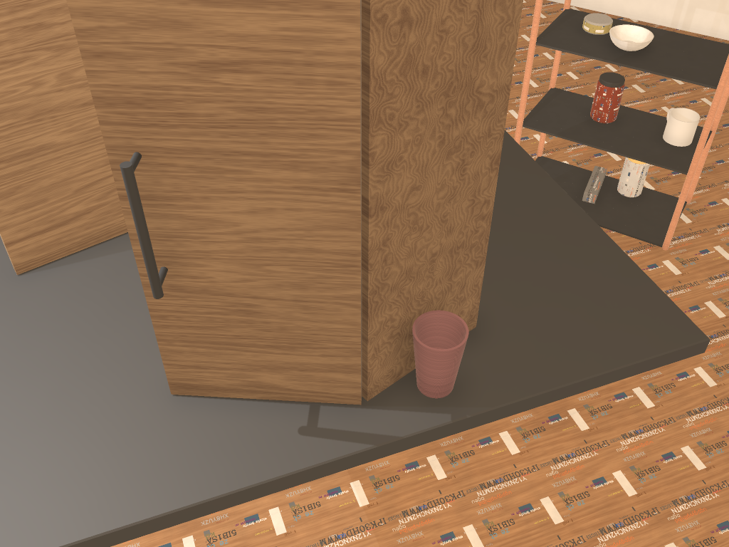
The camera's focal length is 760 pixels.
Of pixel (557, 238) and the cup at (435, 361), the more remote from the camera is pixel (557, 238).
Between pixel (235, 382) and pixel (75, 165), the lens is nearest to pixel (235, 382).
From the camera's viewpoint, the closer of pixel (379, 445) and pixel (484, 47) is pixel (484, 47).
